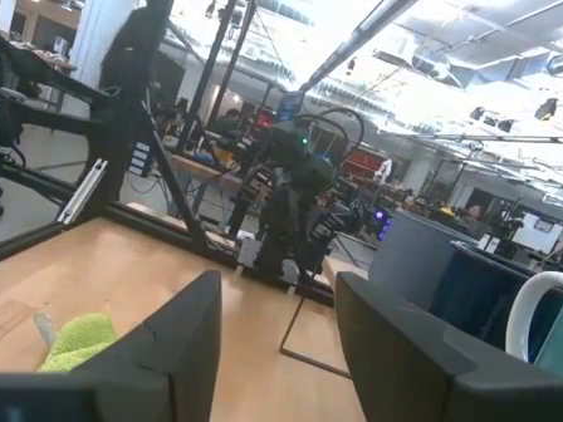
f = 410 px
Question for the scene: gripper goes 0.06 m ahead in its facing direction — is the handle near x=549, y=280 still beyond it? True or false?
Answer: true
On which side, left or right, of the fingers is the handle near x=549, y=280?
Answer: right
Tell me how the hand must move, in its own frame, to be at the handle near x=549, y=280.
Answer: 0.188 m to the right; 0.064 m down; 0.130 m forward
